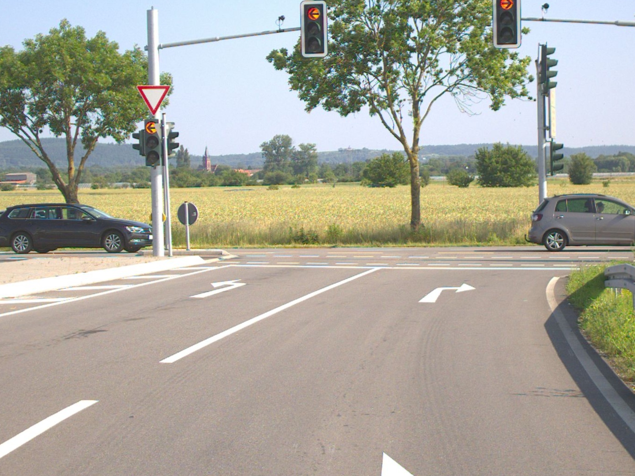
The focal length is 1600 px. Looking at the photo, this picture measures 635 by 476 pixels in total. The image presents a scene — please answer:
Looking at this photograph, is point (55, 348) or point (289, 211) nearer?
point (55, 348)

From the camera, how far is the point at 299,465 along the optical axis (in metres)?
9.11

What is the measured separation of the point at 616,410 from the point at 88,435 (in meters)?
4.00

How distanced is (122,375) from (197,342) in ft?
11.5

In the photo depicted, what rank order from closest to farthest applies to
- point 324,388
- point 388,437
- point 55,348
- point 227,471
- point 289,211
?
point 227,471 < point 388,437 < point 324,388 < point 55,348 < point 289,211

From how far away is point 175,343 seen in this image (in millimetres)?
17023

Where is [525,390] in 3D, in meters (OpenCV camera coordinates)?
(1.69, 1.24, 13.02)

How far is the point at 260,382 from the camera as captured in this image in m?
13.3

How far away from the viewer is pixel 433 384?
43.6 feet

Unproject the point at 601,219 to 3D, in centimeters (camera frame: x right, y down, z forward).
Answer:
(773, -49, 4354)

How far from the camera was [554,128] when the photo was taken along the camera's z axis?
54.6m

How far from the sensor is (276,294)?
25.5 metres

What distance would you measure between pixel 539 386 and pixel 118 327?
23.5ft

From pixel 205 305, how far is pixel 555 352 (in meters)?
7.67

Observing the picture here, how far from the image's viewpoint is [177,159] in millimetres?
36221

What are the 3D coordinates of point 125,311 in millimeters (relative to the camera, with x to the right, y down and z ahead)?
(-2587, 989, 21573)

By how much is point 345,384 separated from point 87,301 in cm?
1101

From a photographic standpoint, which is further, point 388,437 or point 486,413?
point 486,413

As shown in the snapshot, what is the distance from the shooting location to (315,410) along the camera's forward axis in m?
11.4

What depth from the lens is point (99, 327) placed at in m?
18.9

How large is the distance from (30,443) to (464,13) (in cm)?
5671

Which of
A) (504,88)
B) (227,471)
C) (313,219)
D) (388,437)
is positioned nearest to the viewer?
(227,471)
